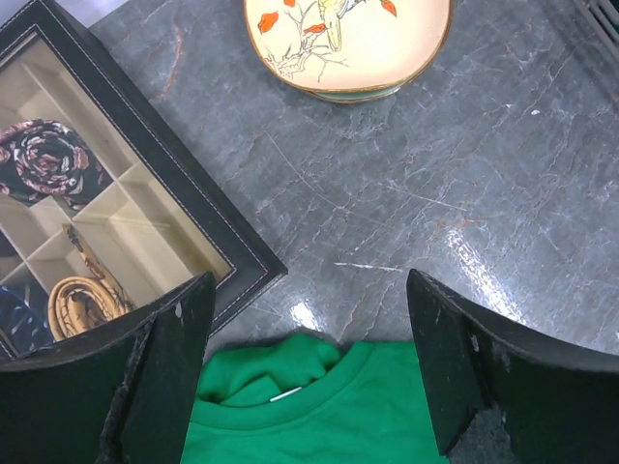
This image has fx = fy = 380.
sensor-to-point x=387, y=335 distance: 0.380 m
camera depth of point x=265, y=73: 0.403 m
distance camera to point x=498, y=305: 0.374 m
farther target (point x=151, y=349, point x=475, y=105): Point x=475, y=105
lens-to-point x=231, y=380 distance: 0.347 m
